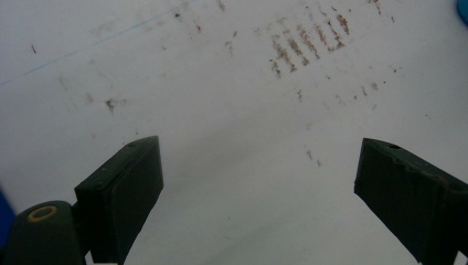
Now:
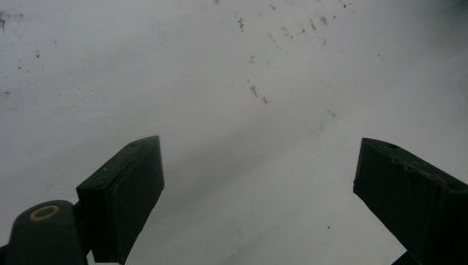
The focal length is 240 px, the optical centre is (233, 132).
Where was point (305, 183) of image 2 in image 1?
[352, 236]
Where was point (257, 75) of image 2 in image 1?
[313, 140]
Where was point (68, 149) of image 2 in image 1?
[159, 208]
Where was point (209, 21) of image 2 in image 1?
[272, 94]
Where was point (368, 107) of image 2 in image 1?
hidden
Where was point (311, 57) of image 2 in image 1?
[362, 122]
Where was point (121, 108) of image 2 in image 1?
[200, 174]
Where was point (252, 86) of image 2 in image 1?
[307, 151]
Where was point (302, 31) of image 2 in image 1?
[354, 97]
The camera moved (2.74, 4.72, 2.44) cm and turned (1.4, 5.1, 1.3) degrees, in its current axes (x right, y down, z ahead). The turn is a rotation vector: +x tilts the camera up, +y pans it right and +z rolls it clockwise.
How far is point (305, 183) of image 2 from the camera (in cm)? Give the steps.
In image 1: (352, 236)
Lens distortion: small
With the camera's turn undone = (352, 236) rotated by (-1.4, -5.1, -1.3) degrees = (330, 236)
Disparity in y = 236 - 183 = 53 px
Pixels from centre = 236 - 132 = 104 px
Depth = (focal length * move down - pixels from centre * move ahead) / disparity = (240 * 4.72 - 104 * 2.44) / 53 = (1132.8 - 253.76) / 53 = 879.04 / 53 = 16.6 cm
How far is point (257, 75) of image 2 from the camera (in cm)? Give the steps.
In image 1: (313, 140)
Lens distortion: small
With the camera's turn undone = (313, 140) rotated by (-1.4, -5.1, -1.3) degrees = (290, 144)
Disparity in y = 144 - 75 = 69 px
Pixels from centre = 144 - 132 = 12 px
Depth = (focal length * move down - pixels from centre * move ahead) / disparity = (240 * 4.72 - 12 * 2.44) / 69 = (1132.8 - 29.28) / 69 = 1103.52 / 69 = 16.0 cm
